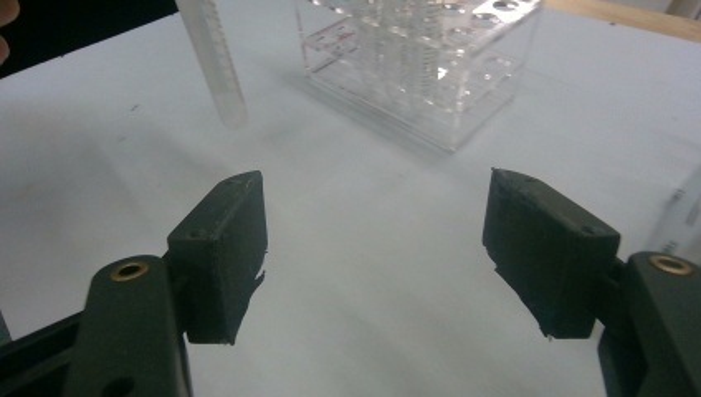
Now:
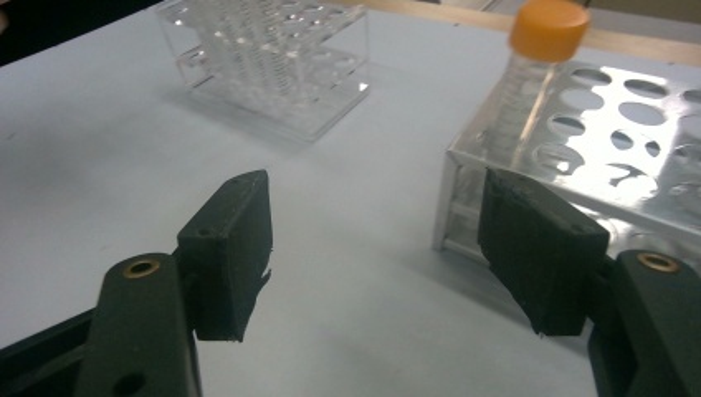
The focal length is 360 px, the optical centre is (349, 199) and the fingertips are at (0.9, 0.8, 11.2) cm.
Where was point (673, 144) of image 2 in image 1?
out of view
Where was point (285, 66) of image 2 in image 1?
[435, 64]
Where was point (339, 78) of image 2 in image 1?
[491, 83]
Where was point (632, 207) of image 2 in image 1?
out of view
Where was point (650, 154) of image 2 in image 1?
out of view
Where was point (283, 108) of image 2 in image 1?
[419, 109]
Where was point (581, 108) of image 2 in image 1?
out of view
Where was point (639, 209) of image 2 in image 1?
out of view
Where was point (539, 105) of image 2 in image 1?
out of view
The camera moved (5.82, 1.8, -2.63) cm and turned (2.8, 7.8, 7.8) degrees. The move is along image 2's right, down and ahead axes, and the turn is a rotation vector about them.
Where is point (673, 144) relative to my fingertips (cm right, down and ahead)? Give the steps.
In image 1: out of view, so can't triangulate
Estimated depth ≈ 14.1 cm
Right of the camera = (x − centre x) × depth / focal length = (673 − 349) × 14.1 / 360 = 12.7 cm
Down from the camera = (y − centre y) × depth / focal length = (144 − 199) × 14.1 / 360 = -2.2 cm
Offset = (right, down, depth) − fingertips = (12.7, -2.2, 14.1) − (0.9, 0.8, 11.2) = (11.8, -3.0, 2.9) cm
Between the fingers? no
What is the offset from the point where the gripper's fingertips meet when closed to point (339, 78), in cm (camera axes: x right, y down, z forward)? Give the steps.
In image 1: (491, 83)
Lens distortion: small
Without the rotation = (491, 83) rotated by (-2.8, -7.8, -7.8) degrees = (421, 92)
Disparity in x = 421 − 339 = 82 px
Pixels from centre = 421 − 349 = 72 px
Depth = (focal length × move right − pixels from centre × move ahead) / disparity = (360 × 5.82 − 72 × (-2.63)) / 82 = (2095.2 − (-189.36)) / 82 = 2284.56 / 82 = 27.9 cm
Right of the camera = (x − centre x) × depth / focal length = (339 − 349) × 27.9 / 360 = -0.8 cm
Down from the camera = (y − centre y) × depth / focal length = (78 − 199) × 27.9 / 360 = -9.4 cm
Offset = (right, down, depth) − fingertips = (-0.8, -9.4, 27.9) − (0.9, 0.8, 11.2) = (-1.7, -10.2, 16.7) cm
Between the fingers? no
